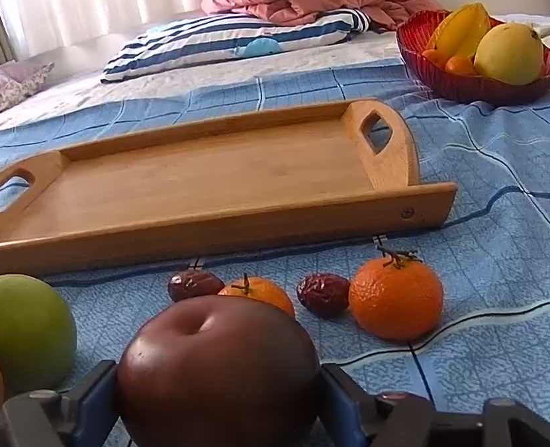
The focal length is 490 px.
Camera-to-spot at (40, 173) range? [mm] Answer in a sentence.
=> Looking through the camera, the spot at (40, 173) is about 470 mm away.
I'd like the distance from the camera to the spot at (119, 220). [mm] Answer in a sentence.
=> From the look of it, the spot at (119, 220) is 356 mm from the camera.
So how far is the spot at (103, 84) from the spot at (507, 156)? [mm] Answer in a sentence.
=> Measured in 3D, the distance from the spot at (103, 84) to the spot at (507, 156) is 1229 mm.
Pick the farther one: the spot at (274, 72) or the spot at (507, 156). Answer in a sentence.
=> Depth comparison of the spot at (274, 72) and the spot at (507, 156): the farther is the spot at (274, 72).
